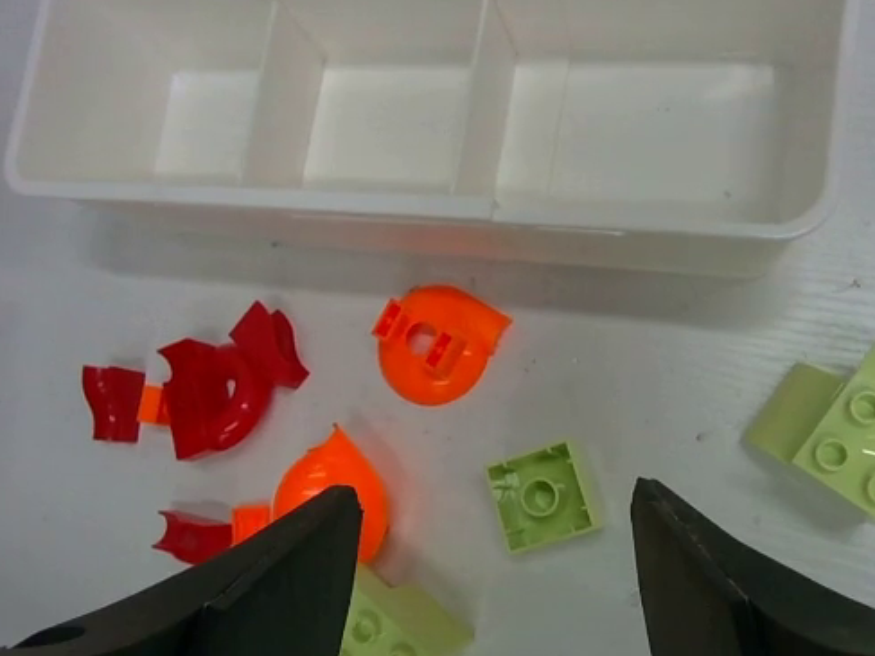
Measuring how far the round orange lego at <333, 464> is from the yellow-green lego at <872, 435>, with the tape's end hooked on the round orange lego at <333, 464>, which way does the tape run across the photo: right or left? right
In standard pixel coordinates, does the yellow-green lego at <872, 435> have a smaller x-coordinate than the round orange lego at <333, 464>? no
